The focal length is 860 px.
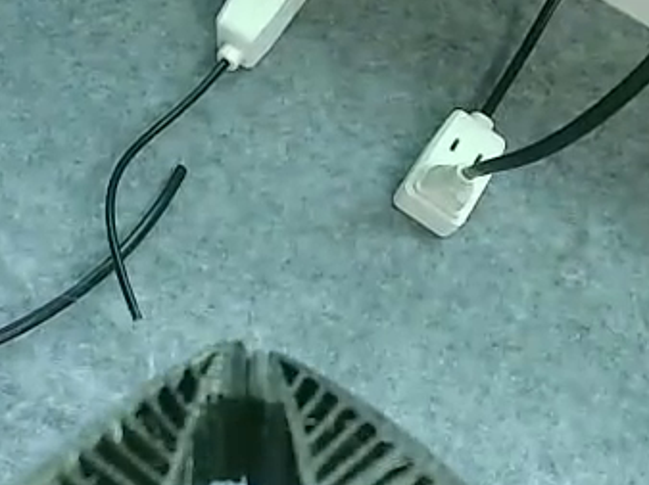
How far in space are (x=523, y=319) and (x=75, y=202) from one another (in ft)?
0.626

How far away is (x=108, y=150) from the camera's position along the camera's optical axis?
0.349m

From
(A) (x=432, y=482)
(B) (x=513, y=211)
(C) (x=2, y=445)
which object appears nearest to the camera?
(A) (x=432, y=482)

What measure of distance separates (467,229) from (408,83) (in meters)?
0.071

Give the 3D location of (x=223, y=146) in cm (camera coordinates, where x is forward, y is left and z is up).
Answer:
(36.0, 4.2, 4.0)

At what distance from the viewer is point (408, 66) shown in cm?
38.9

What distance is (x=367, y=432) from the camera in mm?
109

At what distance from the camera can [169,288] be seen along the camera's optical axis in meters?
0.340

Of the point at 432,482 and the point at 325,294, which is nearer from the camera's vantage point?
the point at 432,482

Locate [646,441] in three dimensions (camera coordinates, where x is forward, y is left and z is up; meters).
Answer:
(0.367, -0.134, -0.083)

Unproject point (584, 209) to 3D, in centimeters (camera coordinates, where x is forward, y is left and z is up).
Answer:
(38.9, -11.7, 1.5)

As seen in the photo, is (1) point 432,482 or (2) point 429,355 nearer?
(1) point 432,482

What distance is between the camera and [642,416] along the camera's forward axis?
0.369 metres

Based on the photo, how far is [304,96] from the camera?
374 millimetres

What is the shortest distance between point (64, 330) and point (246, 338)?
0.069 m

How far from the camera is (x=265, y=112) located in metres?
0.369

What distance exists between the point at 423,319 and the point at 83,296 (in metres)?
0.137

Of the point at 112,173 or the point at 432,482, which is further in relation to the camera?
the point at 112,173

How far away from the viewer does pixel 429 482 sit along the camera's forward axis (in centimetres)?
10.0

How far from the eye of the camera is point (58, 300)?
1.060ft

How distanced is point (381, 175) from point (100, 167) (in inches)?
4.62

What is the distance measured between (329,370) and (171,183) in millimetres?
98

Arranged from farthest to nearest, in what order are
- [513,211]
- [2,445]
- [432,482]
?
1. [513,211]
2. [2,445]
3. [432,482]
